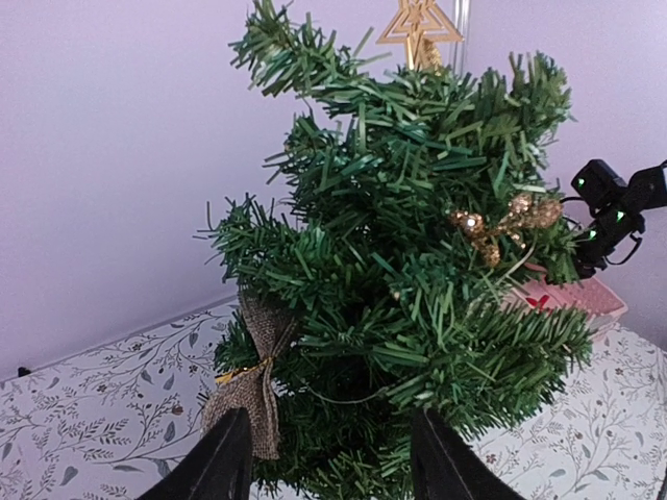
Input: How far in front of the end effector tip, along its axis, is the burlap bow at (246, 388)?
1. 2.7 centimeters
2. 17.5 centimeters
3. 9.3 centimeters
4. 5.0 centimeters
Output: 4
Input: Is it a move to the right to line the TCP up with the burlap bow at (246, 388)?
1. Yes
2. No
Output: 2
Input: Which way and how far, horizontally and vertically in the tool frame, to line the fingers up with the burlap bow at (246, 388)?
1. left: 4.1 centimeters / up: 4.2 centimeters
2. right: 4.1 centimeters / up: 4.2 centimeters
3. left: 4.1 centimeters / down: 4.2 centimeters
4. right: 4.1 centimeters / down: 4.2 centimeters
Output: 3
